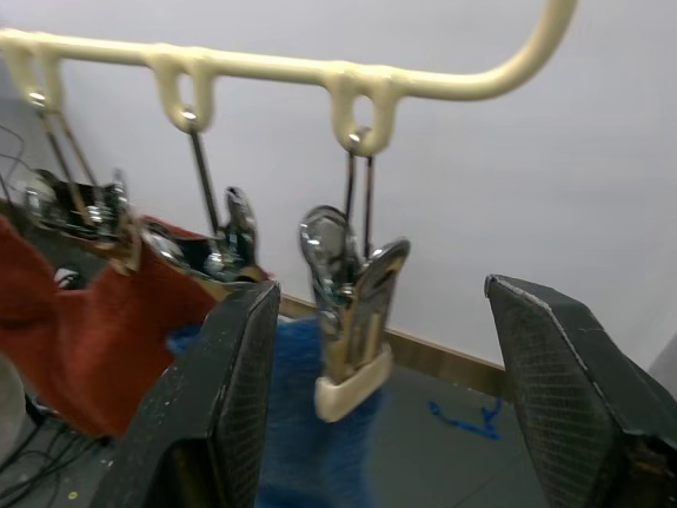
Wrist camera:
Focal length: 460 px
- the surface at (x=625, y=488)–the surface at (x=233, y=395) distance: 6 centimetres
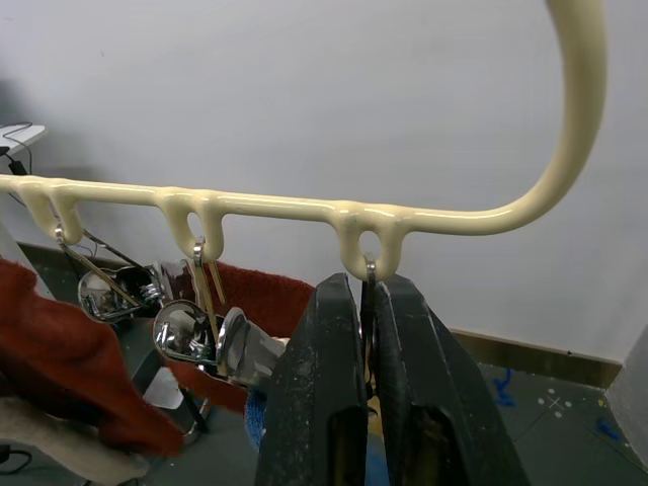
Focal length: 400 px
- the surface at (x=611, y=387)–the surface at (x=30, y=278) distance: 111 centimetres
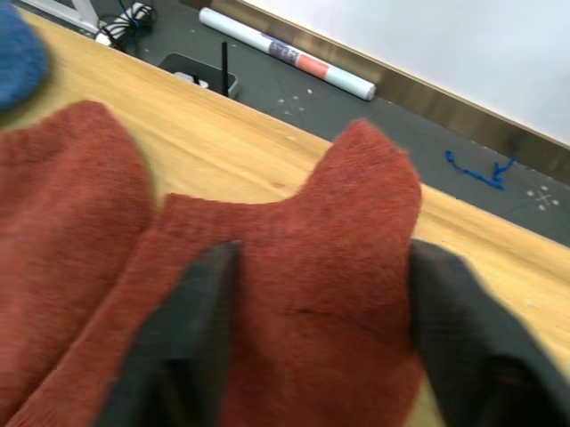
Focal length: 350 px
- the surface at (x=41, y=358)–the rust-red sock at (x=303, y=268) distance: 7 centimetres
